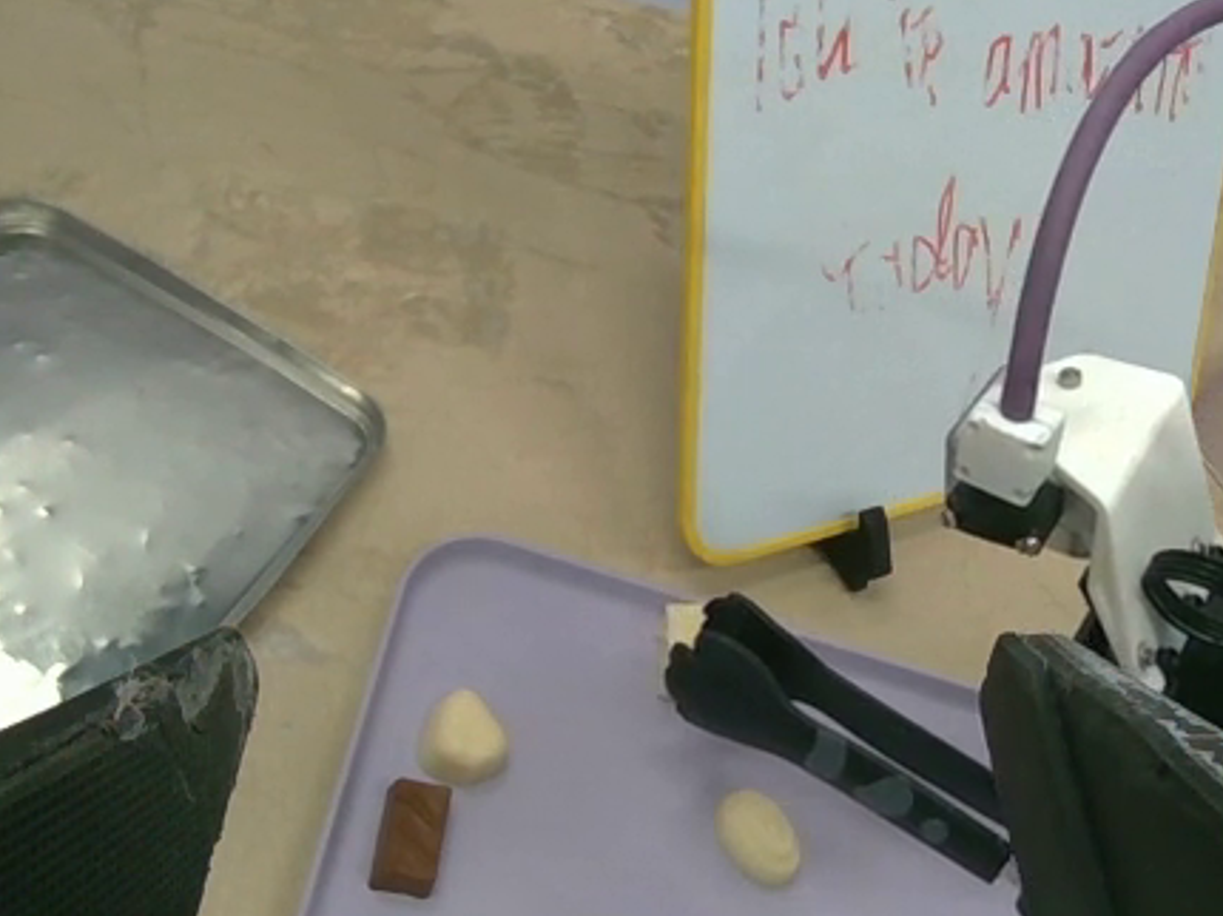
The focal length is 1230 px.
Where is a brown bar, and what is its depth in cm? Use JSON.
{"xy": [410, 837], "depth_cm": 39.6}
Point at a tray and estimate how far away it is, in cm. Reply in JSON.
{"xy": [15, 462], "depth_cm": 43.0}
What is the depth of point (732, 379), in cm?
47.8
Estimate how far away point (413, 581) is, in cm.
46.2
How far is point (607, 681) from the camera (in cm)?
47.3
